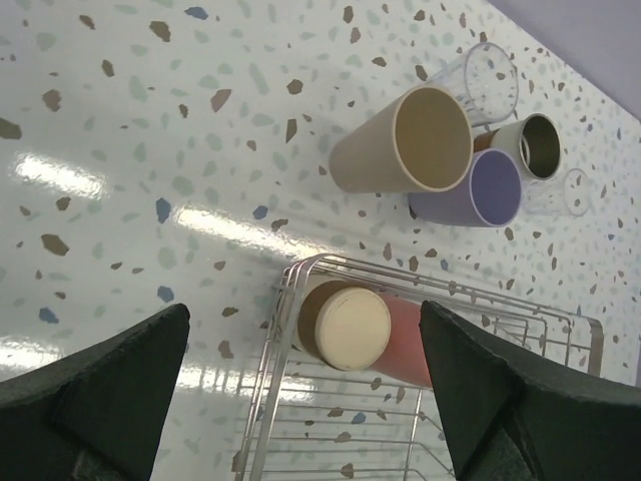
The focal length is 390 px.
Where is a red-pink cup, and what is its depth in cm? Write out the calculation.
Position in the image: (404, 363)
Endpoints: (400, 380), (410, 301)
Size in the image = √((410 − 400)² + (380 − 301)²) = 80 px
Actual size ≈ 7.0 cm
Distance = focal length × actual size / size in the image = 390 × 7.0 / 80 = 34.1 cm
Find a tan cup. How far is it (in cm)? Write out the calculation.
Position in the image: (413, 147)
Endpoints: (344, 139), (472, 139)
Size in the image = 472 − 344 = 128 px
Actual size ≈ 11.8 cm
Distance = focal length × actual size / size in the image = 390 × 11.8 / 128 = 36.0 cm
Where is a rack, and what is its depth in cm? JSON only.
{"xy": [324, 423], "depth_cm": 41.2}
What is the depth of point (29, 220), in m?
0.296
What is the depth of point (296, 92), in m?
0.399
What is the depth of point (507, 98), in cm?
42.4
